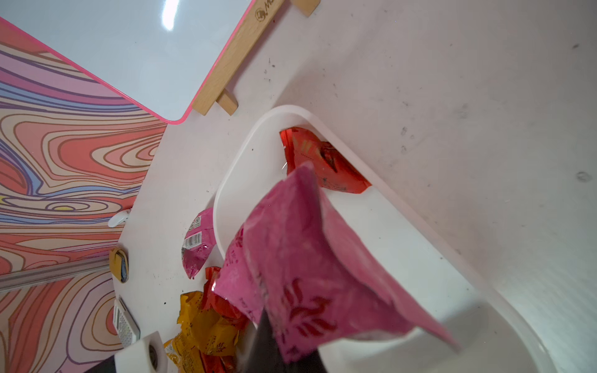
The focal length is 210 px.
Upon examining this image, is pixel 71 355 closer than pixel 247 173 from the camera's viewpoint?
No

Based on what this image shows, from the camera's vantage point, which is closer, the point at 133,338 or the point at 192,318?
the point at 192,318

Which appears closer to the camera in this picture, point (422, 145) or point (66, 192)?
point (422, 145)

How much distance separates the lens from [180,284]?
412 mm

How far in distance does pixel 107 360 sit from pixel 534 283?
0.317 metres

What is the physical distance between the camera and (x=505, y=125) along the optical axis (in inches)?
5.80

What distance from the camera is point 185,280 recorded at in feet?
1.306

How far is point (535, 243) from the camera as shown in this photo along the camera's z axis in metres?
0.137

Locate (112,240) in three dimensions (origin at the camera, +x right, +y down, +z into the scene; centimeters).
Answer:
(-58.3, 16.5, 68.5)

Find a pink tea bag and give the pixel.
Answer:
(307, 259)

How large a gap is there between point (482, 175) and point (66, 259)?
3.269ft

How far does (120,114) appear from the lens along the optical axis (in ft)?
1.429

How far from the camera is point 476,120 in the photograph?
15.7cm

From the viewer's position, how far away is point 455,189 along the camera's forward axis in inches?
6.41

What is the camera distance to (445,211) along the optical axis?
0.544 feet

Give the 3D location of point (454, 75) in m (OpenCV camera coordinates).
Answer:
(0.131, -0.082, 0.166)

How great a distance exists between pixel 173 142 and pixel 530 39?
1.689ft

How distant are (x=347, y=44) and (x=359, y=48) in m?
0.015
